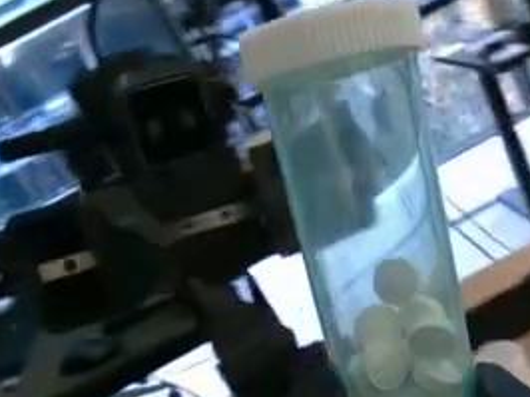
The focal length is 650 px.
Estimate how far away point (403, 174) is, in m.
0.094
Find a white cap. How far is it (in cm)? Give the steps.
Pixel: (355, 26)
Edges: (240, 56), (419, 16)
Span in pixels = √((419 - 240)² + (56 - 16)²) = 183 px
Physical span ≈ 2.6 cm
Distance from the camera = focal length × physical span / span in pixels = 650 × 2.6 / 183 = 9.2 cm
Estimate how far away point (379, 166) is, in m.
0.093
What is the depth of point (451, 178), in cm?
362.8
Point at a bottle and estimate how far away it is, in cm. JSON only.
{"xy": [331, 56], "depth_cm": 8.9}
